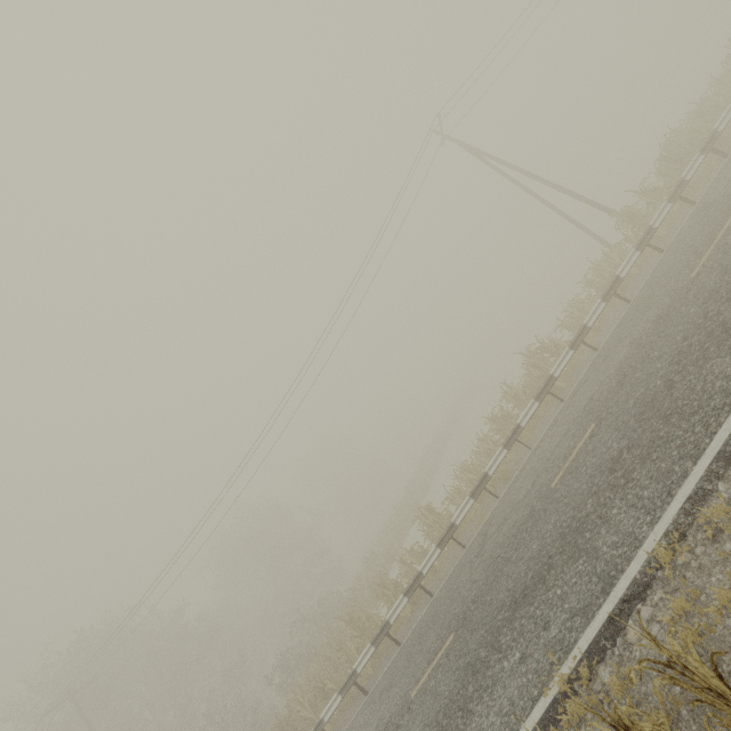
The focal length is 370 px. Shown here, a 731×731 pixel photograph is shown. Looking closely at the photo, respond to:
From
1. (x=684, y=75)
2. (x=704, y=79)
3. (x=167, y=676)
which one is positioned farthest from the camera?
(x=684, y=75)

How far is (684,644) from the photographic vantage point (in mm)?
3721

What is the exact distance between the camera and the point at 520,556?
307 inches

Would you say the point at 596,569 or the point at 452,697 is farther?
the point at 452,697

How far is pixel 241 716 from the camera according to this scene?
26938mm

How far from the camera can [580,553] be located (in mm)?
6027

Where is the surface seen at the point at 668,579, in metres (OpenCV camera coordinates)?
(3.71, 2.62, 4.47)

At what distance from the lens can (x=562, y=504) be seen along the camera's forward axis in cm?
751

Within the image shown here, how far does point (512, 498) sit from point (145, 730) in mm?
33672

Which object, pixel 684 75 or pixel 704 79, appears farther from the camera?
pixel 684 75

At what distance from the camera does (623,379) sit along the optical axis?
8.49 m

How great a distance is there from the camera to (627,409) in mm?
7449

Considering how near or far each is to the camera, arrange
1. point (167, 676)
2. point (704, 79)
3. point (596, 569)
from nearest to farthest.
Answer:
1. point (596, 569)
2. point (167, 676)
3. point (704, 79)

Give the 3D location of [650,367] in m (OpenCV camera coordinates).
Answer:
(5.97, 0.04, 7.66)

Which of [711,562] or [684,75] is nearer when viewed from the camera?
[711,562]

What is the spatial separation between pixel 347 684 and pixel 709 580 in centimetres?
1276

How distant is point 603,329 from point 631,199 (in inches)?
1164

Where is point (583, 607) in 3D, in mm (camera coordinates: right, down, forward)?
(3139, 3485, 5273)

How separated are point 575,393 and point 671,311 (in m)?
3.67
